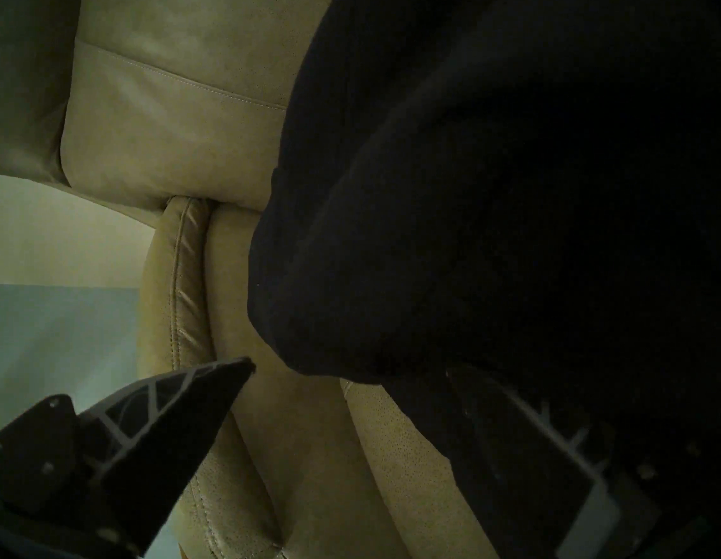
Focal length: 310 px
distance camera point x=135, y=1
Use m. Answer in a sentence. In this image, the depth of point x=135, y=1 is roughly 0.233m.
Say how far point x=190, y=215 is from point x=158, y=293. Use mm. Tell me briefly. Straight-line distance, point x=190, y=215 to point x=158, y=293: 137mm.
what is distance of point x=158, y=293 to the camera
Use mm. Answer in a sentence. In camera coordinates, point x=158, y=293 has a depth of 288mm.
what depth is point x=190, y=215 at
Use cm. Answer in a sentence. Along the camera's viewing axis, point x=190, y=215 is 38.2cm out.
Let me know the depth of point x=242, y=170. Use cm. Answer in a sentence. Along the camera's viewing axis, point x=242, y=170 is 38.0cm out.
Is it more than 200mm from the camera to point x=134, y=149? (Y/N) Y
